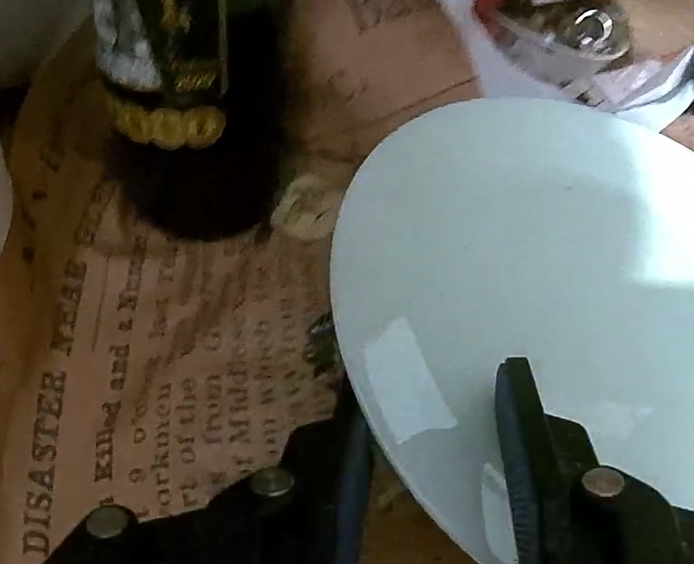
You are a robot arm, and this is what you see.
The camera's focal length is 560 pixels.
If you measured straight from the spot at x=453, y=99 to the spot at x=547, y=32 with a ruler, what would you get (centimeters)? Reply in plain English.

The estimated distance from the spot at x=547, y=32 to the spot at x=453, y=99 is 11.6 centimeters.

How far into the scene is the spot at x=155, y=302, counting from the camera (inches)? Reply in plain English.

The spot at x=155, y=302 has a depth from the camera of 7.6 inches.

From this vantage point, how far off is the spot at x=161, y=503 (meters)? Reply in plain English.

The spot at x=161, y=503 has a depth from the camera of 0.144 meters.

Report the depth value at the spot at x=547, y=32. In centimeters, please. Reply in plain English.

From where the picture was taken, the spot at x=547, y=32 is about 27.6 centimeters away.

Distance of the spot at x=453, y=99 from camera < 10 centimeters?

No.

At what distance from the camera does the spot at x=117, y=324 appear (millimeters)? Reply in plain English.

Measured from the camera, the spot at x=117, y=324 is 186 millimeters away.

